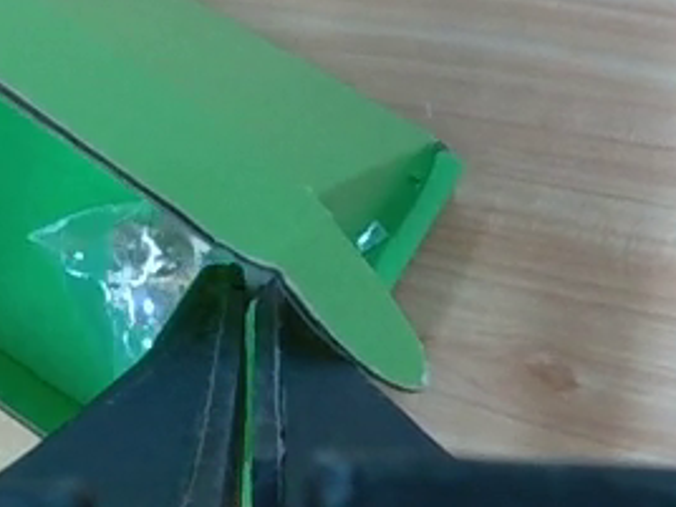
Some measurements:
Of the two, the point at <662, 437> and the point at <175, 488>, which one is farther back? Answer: the point at <662, 437>
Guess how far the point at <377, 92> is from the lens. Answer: 22.8 cm
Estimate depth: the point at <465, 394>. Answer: 21.7 cm
